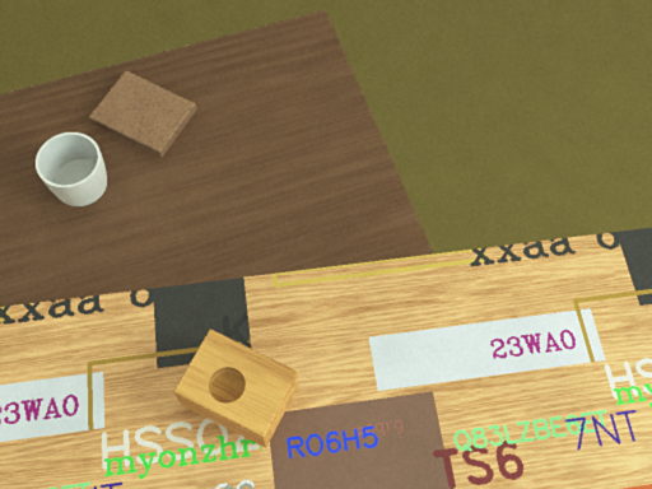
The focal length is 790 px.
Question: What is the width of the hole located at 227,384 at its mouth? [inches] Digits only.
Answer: 0.9

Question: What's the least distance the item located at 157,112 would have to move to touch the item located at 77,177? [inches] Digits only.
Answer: 1.0

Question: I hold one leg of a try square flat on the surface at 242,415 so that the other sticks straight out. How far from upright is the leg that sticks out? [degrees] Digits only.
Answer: 0

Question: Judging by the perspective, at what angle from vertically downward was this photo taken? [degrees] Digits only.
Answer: 25

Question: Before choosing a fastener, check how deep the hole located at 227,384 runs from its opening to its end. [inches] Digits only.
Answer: 0.5

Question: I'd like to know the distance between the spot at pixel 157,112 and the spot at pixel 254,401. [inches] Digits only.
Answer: 9.5

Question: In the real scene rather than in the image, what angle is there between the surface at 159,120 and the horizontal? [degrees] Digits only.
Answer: 0

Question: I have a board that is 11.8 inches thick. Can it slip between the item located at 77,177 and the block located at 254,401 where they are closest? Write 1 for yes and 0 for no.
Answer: 0

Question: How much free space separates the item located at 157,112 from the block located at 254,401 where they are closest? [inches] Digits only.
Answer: 6.0

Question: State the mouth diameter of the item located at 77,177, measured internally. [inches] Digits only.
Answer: 1.6

